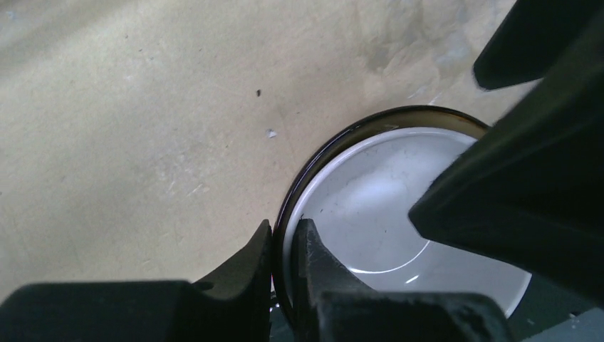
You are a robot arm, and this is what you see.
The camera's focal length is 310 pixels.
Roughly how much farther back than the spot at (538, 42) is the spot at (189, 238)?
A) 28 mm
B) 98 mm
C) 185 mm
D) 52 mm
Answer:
B
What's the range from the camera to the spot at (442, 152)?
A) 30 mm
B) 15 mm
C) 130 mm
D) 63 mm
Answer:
C
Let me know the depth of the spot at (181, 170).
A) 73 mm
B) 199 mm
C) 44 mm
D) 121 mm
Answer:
B
